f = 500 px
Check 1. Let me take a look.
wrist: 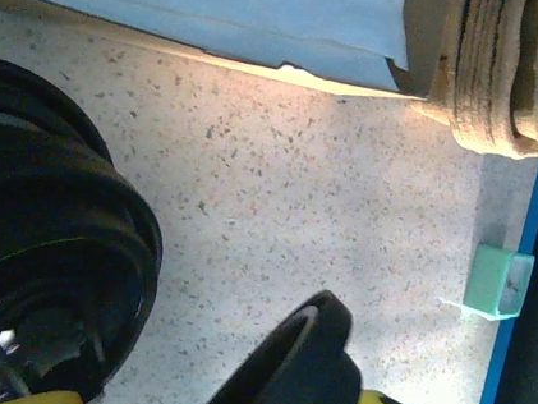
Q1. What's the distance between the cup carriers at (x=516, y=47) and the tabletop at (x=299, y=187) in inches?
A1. 5.1

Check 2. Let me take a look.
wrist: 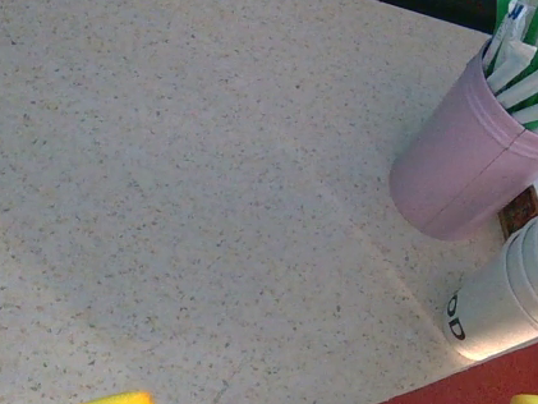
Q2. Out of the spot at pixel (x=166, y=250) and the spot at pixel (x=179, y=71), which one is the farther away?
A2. spot at pixel (x=179, y=71)

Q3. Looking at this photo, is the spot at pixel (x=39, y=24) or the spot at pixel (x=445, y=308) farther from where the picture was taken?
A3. spot at pixel (x=39, y=24)

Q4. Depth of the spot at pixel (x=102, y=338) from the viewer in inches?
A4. 13.9

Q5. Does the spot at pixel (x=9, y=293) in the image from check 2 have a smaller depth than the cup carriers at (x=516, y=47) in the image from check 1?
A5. nope

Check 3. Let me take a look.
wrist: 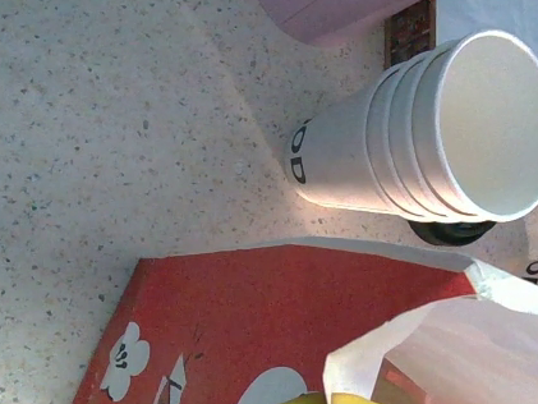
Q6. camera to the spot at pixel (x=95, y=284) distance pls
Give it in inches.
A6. 11.6

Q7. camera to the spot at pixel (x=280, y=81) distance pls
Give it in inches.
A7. 13.9

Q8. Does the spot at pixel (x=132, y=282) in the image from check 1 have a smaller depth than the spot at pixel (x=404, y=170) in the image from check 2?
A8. yep

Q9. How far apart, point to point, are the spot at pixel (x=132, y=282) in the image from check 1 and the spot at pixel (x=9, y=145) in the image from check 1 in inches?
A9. 2.0

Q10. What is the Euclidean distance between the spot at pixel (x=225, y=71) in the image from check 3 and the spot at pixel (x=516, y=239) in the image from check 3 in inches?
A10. 12.6

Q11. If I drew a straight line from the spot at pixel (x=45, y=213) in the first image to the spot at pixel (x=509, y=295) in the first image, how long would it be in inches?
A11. 15.9

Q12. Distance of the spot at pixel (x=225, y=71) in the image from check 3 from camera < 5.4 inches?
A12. nope

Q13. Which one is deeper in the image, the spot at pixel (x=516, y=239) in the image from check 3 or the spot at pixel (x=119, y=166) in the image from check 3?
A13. spot at pixel (x=516, y=239) in the image from check 3

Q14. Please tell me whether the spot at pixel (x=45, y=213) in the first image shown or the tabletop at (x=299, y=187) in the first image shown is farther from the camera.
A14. tabletop at (x=299, y=187) in the first image shown

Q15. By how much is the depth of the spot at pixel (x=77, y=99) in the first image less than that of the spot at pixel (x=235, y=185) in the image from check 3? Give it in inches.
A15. 6.0

